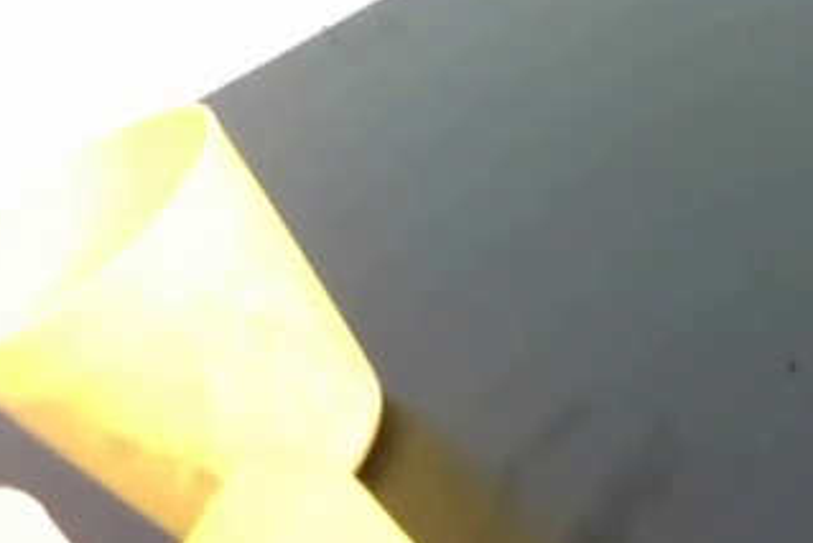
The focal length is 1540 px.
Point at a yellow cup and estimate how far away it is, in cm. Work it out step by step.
Location: (141, 312)
Opposite edges: (31, 432), (302, 256)
Apparent size = sqrt((302 - 31)**2 + (432 - 256)**2) = 323 px
Real size ~ 6.3 cm
Depth = focal length * real size / apparent size = 1540 * 6.3 / 323 = 30.0 cm
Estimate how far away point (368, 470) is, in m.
0.328
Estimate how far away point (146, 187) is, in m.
0.357
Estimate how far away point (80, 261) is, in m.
0.358
